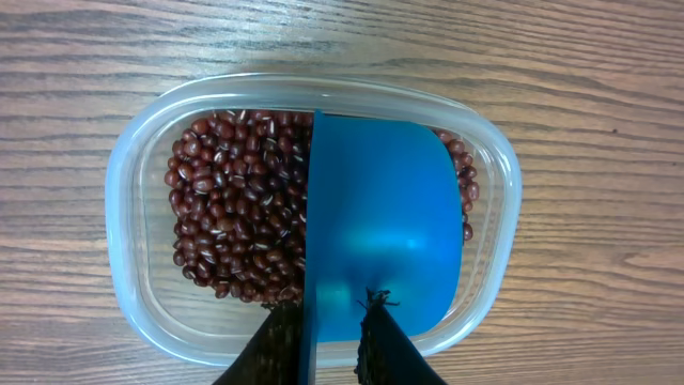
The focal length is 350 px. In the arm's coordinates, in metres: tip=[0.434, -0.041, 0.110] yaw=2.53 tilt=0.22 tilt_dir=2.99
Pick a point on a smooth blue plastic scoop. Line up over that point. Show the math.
Smooth blue plastic scoop: pixel (379, 214)
Going straight down, the gripper lands at: (337, 314)
Offset right in the picture ~ 0.014 m
Offset up in the picture ~ 0.025 m
Picture right, in the arm's axes = (cos(yaw), sin(yaw)) = (cos(2.53), sin(2.53)) = (-0.819, 0.574)
Picture up, in the arm's axes = (-sin(yaw), cos(yaw)) = (-0.574, -0.819)
Move = offset right * picture right + offset up * picture up = 0.014 * (-0.819, 0.574) + 0.025 * (-0.574, -0.819) = (-0.026, -0.012) m
Target = tip + move = (0.434, -0.041) + (-0.026, -0.012) = (0.408, -0.053) m
Length of the move = sqrt((-0.026)**2 + (-0.012)**2) = 0.029 m
Lined up before the move (within 0.02 m)? 0.029 >= 0.02, so no
